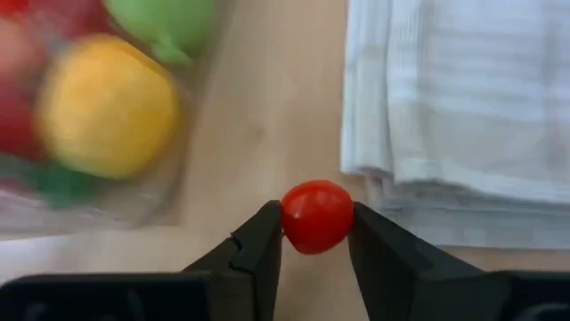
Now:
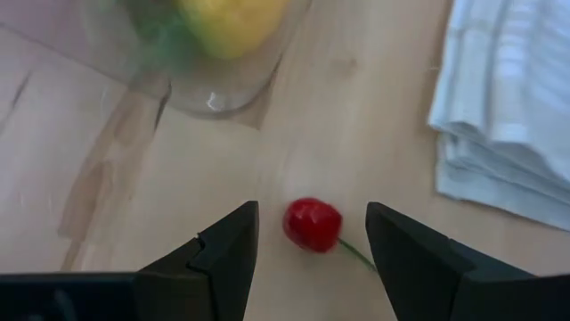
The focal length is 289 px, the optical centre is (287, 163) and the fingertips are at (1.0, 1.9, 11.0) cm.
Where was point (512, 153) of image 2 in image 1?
[435, 188]
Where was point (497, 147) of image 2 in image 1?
[410, 186]
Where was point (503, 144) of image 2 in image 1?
[410, 184]
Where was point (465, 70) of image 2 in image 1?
[361, 106]
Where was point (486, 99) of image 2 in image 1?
[385, 133]
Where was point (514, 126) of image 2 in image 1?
[415, 160]
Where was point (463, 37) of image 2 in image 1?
[356, 70]
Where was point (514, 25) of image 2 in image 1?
[399, 41]
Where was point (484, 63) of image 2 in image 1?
[378, 94]
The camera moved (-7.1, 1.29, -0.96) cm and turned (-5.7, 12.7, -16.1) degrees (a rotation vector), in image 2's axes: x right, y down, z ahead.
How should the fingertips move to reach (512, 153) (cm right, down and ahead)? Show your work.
In image 1: (435, 188)
Lens distortion: small
With the camera's turn undone = (435, 188) rotated by (5.7, -12.7, 16.1) degrees = (354, 187)
Disparity in x = 354 − 512 = -158 px
Pixels from centre = 354 − 287 = 67 px
Depth = (focal length × move right − pixels from centre × move ahead) ÷ disparity = (289 × (-7.1) − 67 × (-0.96)) ÷ (-158) = (-2051.9 − (-64.32)) ÷ (-158) = -1987.58 ÷ (-158) = 12.6 cm
Right of the camera = (x − centre x) × depth ÷ focal length = (512 − 287) × 12.6 ÷ 289 = 9.8 cm
Down from the camera = (y − centre y) × depth ÷ focal length = (153 − 163) × 12.6 ÷ 289 = -0.4 cm
Offset = (right, down, depth) − fingertips = (9.8, -0.4, 12.6) − (1.0, 1.9, 11.0) = (8.8, -2.3, 1.6) cm
Would closing now pinch that exact spot? no
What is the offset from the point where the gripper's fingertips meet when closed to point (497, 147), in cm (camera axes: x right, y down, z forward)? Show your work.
In image 1: (410, 186)
Lens distortion: small
With the camera's turn undone = (410, 186) rotated by (5.7, -12.7, 16.1) degrees = (334, 179)
Disparity in x = 334 − 497 = -163 px
Pixels from centre = 334 − 287 = 47 px
Depth = (focal length × move right − pixels from centre × move ahead) ÷ disparity = (289 × (-7.1) − 47 × (-0.96)) ÷ (-163) = (-2051.9 − (-45.12)) ÷ (-163) = -2006.78 ÷ (-163) = 12.3 cm
Right of the camera = (x − centre x) × depth ÷ focal length = (497 − 287) × 12.3 ÷ 289 = 8.9 cm
Down from the camera = (y − centre y) × depth ÷ focal length = (147 − 163) × 12.3 ÷ 289 = -0.7 cm
Offset = (right, down, depth) − fingertips = (8.9, -0.7, 12.3) − (1.0, 1.9, 11.0) = (7.9, -2.6, 1.3) cm
Would closing now pinch that exact spot? no
